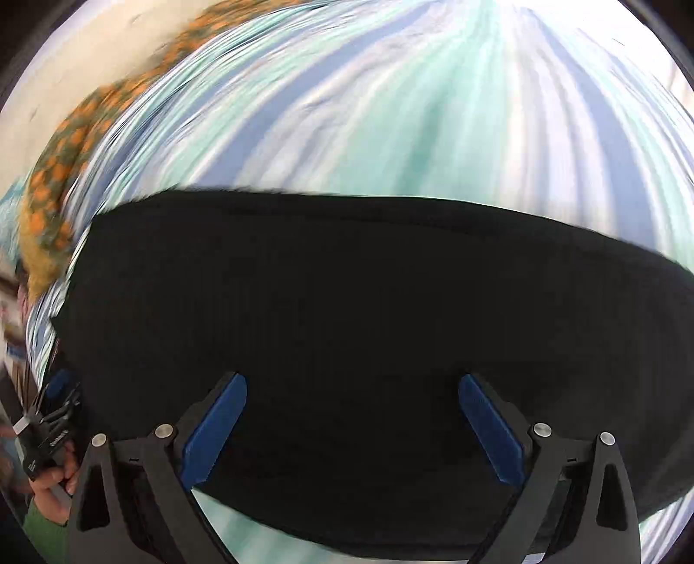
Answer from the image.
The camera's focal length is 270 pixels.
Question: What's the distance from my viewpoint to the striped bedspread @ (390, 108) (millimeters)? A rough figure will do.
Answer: ~141 mm

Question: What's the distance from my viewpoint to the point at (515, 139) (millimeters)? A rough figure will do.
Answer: ~110 mm

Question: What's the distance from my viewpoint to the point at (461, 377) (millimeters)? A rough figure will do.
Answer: ~99 mm

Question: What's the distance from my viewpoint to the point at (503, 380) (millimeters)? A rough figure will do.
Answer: ~94 mm

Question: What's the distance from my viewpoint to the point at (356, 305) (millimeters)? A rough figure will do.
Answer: ~115 mm

